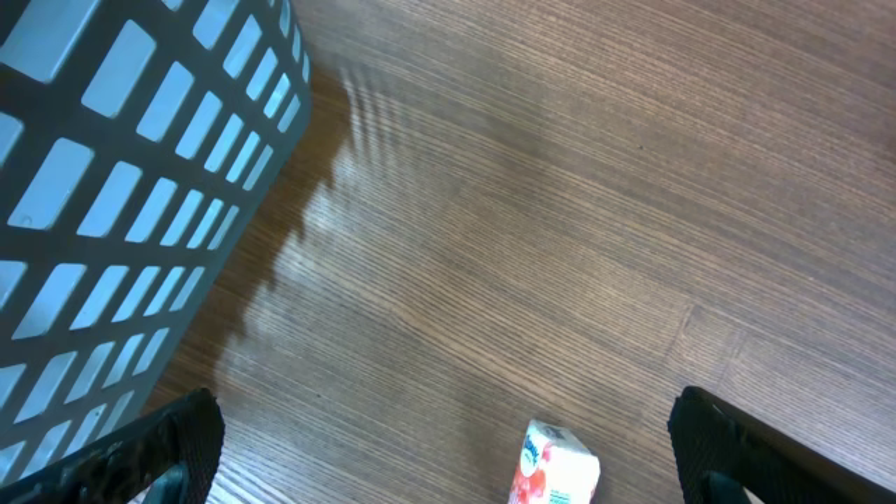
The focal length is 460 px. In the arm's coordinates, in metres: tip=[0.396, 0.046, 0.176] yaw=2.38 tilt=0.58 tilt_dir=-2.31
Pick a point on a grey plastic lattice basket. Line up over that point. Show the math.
Grey plastic lattice basket: pixel (157, 100)
Spot straight below the gripper: (450, 346)
Error right in the image ≈ -0.093 m
Error up in the image ≈ 0.087 m
Image right, in the arm's axes = (cos(yaw), sin(yaw)) = (cos(2.38), sin(2.38)) = (-0.724, 0.690)
Image up, in the arm's axes = (-sin(yaw), cos(yaw)) = (-0.690, -0.724)
Move = error right · image right + error up · image up = -0.093 · (-0.724, 0.690) + 0.087 · (-0.690, -0.724) = (0.007, -0.127) m
Target = tip + move = (0.396, 0.046) + (0.007, -0.127) = (0.403, -0.081) m
Distance to move = √(0.007² + (-0.127)²) = 0.127 m
Lined up before the move (within 0.02 m)? 0.127 ≥ 0.02, so no
